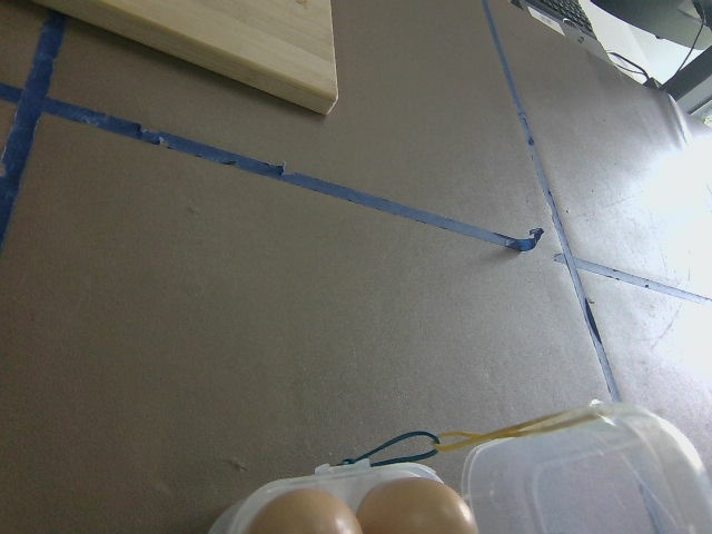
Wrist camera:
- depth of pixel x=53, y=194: 23.2 centimetres
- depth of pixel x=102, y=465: 19.3 centimetres
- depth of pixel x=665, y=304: 50.2 centimetres
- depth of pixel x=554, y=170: 51.0 centimetres
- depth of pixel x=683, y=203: 66.7 centimetres
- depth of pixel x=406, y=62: 45.7 centimetres
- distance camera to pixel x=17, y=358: 19.5 centimetres
